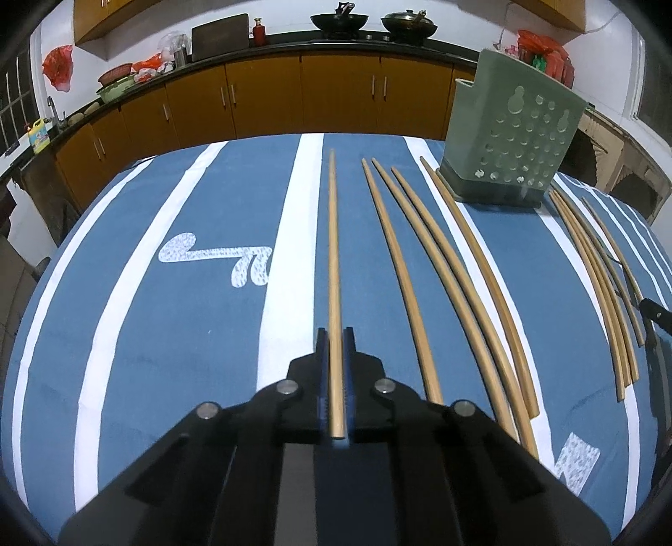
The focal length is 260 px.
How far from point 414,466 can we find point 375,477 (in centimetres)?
5.7

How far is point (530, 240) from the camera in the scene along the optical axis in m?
0.185

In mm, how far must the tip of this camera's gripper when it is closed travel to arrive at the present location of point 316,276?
45

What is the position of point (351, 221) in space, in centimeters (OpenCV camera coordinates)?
(1.2, -4.0, 19.2)

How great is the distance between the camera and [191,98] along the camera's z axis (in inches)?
38.89

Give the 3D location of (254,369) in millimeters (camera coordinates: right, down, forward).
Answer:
(-41, 49, 120)

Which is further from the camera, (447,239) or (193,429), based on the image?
(447,239)

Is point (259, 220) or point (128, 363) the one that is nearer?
point (128, 363)

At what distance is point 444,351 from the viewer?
126mm

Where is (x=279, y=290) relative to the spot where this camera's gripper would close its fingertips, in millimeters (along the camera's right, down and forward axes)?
(-33, -25, 21)

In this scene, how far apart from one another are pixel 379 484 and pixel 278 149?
31.8cm

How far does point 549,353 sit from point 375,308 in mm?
124

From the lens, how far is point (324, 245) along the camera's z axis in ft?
0.577

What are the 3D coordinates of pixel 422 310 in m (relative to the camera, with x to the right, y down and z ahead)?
(0.050, 0.021, 0.143)

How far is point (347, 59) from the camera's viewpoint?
91.4 centimetres

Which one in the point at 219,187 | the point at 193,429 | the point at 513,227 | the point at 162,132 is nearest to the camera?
the point at 193,429

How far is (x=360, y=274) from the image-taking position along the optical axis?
0.160m

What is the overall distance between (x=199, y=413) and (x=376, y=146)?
0.307 m

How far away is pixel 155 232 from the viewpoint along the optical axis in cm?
18.8

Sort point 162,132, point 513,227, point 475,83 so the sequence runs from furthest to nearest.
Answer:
point 162,132 > point 513,227 > point 475,83

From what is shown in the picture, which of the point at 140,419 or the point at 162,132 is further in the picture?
the point at 162,132

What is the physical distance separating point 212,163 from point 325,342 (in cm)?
26.1

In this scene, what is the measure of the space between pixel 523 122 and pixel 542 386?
0.200 m

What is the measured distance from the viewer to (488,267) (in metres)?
0.160

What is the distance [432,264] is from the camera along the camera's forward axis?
16.7cm

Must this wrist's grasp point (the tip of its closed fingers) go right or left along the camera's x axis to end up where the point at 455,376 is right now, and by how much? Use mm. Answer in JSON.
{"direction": "right", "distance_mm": 63}

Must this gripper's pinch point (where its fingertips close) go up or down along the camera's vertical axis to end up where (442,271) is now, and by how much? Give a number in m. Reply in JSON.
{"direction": "up", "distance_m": 0.037}
